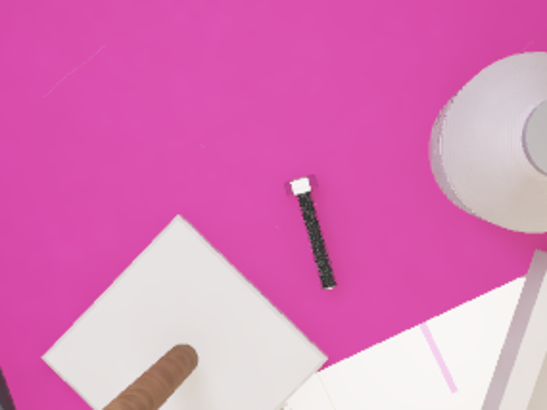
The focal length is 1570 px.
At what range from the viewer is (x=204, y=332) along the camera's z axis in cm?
85.2

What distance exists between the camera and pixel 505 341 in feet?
2.78

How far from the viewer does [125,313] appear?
85.5 cm

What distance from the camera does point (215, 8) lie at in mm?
863

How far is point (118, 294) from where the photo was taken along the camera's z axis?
855 mm
